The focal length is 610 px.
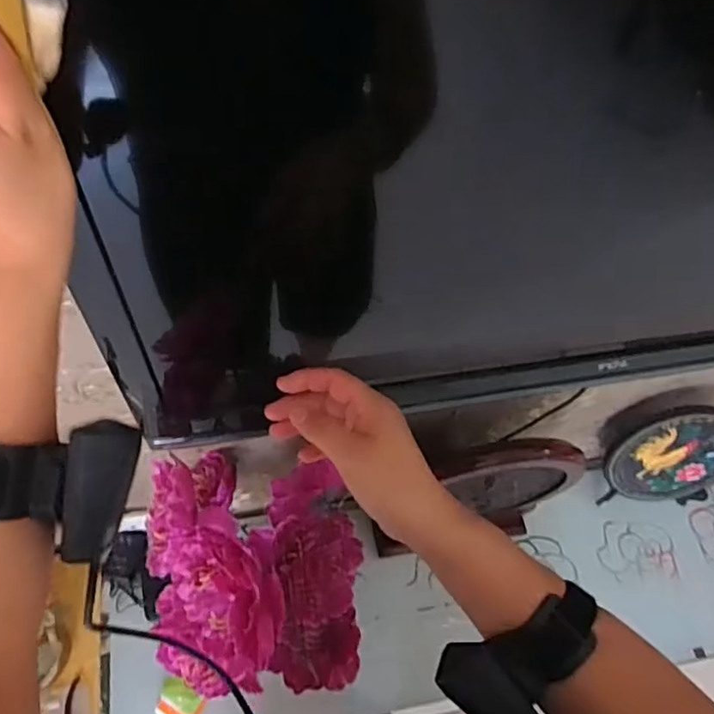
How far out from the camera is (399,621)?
96.0 centimetres

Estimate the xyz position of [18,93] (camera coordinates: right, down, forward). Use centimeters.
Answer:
(-14.7, -11.4, 25.1)

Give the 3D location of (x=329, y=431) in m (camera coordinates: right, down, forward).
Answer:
(-0.019, 0.048, 0.390)

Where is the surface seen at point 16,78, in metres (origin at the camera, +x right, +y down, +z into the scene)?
(-0.146, -0.119, 0.249)

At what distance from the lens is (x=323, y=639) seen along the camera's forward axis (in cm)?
71.9

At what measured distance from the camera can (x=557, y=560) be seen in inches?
41.04

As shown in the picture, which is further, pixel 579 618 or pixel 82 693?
pixel 82 693

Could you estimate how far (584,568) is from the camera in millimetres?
1035

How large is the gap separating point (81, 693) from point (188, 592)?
1.663 feet

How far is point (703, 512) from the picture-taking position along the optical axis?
43.94 inches

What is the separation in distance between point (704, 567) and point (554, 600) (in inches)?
35.94

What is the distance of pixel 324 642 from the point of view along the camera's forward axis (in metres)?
0.719

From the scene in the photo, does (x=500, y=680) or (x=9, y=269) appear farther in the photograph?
(x=500, y=680)

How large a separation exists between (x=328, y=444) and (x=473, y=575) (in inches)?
4.57

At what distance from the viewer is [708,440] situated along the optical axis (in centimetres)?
98.8

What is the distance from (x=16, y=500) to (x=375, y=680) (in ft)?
2.661

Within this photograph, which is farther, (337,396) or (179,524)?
(179,524)

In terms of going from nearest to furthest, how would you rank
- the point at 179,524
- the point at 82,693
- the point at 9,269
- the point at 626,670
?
the point at 9,269 < the point at 626,670 < the point at 179,524 < the point at 82,693

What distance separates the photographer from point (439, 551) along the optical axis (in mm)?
374

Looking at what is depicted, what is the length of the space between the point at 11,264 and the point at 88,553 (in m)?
0.149

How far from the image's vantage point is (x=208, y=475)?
0.807m

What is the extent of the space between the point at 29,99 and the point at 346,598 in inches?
24.63

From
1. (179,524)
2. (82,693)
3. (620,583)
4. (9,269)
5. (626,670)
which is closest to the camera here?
(9,269)
